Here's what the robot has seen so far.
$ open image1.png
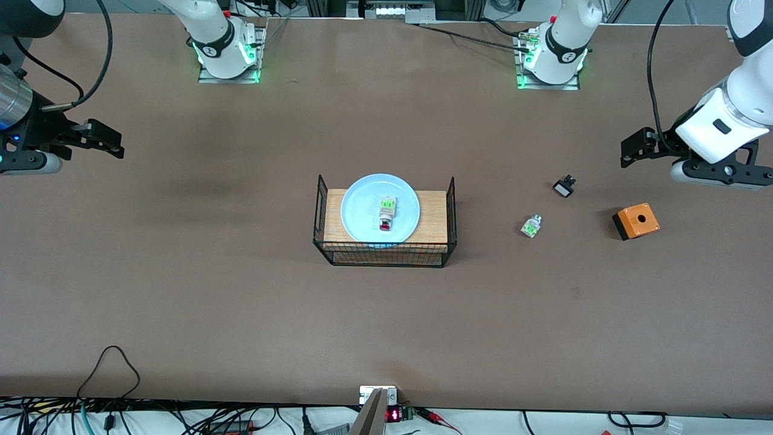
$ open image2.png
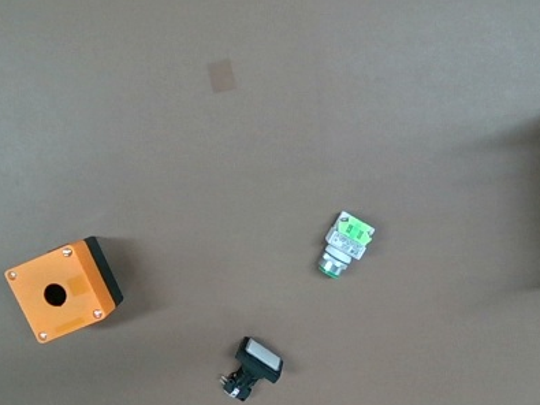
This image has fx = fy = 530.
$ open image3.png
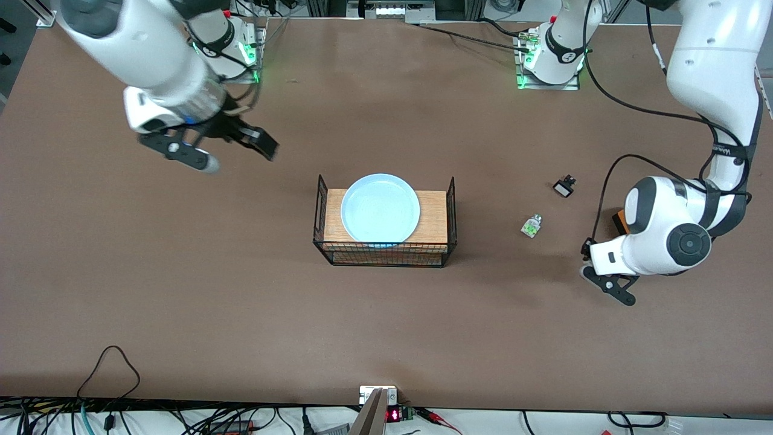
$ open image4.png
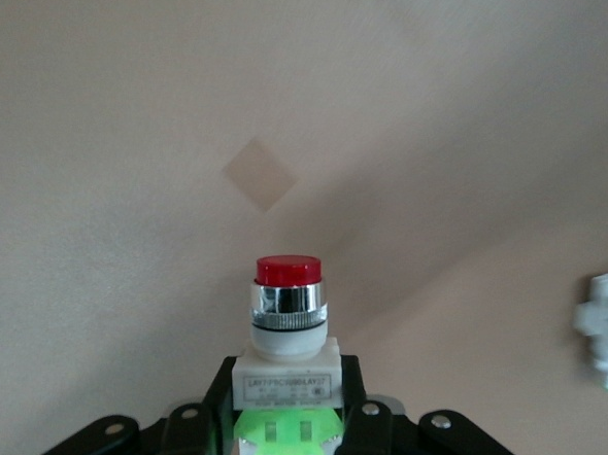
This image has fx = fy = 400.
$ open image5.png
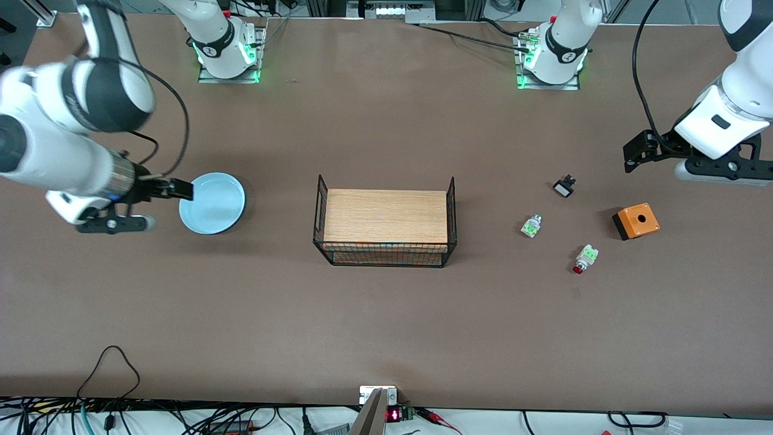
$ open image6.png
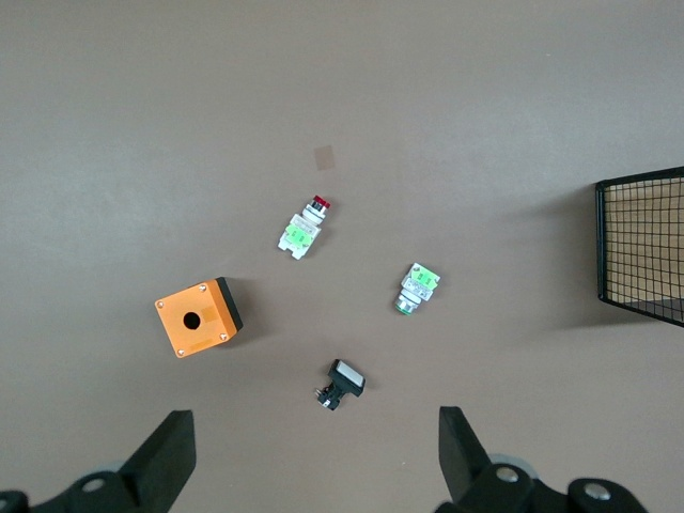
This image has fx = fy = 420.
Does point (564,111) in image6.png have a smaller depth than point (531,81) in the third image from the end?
No.
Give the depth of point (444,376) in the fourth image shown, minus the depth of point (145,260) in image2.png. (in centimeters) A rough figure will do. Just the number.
-33
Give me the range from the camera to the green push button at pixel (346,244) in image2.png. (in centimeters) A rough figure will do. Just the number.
52
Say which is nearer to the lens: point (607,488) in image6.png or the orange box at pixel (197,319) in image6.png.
point (607,488) in image6.png
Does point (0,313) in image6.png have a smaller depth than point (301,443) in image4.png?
No.
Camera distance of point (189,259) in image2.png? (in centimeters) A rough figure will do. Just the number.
55
